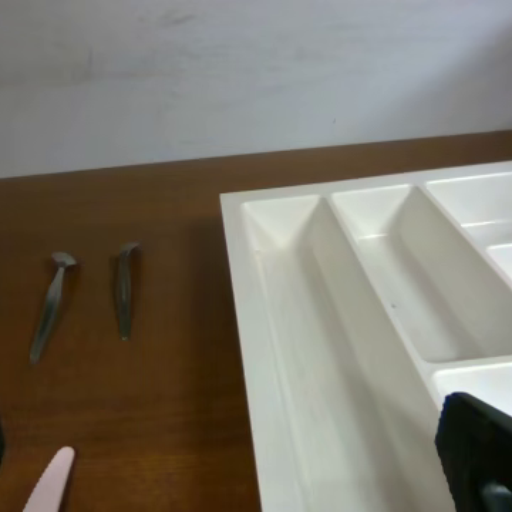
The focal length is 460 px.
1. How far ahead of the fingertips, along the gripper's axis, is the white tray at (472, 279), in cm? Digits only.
21.5
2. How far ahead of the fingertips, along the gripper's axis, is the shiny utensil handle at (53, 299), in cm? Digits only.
26.8
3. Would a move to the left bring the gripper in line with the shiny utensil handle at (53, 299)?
Yes
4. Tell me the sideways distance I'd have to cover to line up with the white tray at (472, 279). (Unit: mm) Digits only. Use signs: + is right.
176
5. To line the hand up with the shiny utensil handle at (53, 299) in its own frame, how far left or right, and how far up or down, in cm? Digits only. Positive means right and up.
-14.6, -13.4
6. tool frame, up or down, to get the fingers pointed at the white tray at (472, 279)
down
